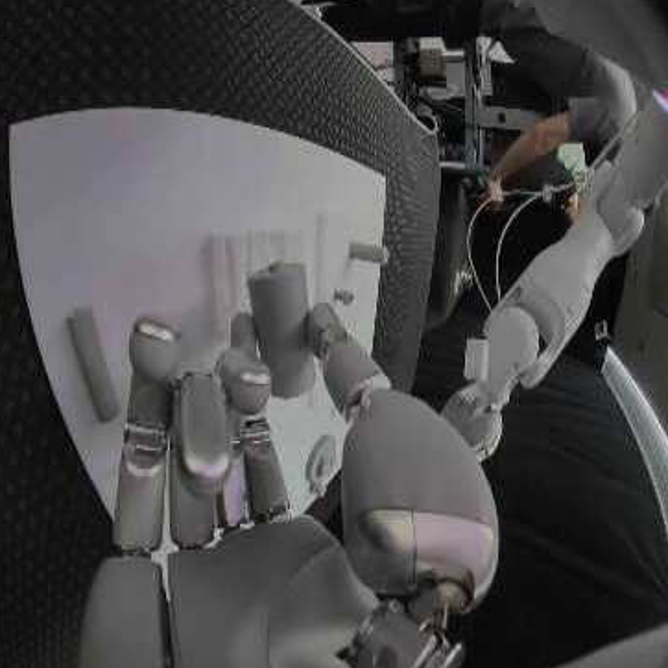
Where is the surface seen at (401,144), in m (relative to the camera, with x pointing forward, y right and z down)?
(0.373, 0.119, -0.254)

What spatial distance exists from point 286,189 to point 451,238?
1.365m

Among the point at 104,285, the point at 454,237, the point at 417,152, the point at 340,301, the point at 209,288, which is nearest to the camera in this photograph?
the point at 104,285

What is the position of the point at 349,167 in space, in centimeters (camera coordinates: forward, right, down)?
(25.5, 2.1, -14.8)

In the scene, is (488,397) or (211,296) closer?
(211,296)

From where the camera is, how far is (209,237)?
0.141 metres

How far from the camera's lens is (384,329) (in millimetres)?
447

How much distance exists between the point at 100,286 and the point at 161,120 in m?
0.083

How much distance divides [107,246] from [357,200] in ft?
0.827

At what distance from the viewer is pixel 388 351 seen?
48.7 centimetres

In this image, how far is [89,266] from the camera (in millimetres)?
83

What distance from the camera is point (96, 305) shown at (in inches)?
3.51

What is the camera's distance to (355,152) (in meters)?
0.266

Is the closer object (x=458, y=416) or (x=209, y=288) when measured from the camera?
(x=209, y=288)

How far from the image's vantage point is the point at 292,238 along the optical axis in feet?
0.668

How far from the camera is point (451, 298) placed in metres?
1.424

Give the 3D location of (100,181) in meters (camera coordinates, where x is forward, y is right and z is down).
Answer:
(0.080, -0.112, -0.068)

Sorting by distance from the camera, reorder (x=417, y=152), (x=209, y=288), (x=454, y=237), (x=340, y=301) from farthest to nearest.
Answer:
(x=454, y=237) > (x=417, y=152) > (x=340, y=301) > (x=209, y=288)

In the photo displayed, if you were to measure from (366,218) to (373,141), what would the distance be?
9.0 centimetres

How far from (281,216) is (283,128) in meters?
0.061

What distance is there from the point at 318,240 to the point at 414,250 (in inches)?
13.57

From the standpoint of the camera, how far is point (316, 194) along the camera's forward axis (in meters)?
0.219

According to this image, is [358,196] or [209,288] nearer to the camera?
[209,288]
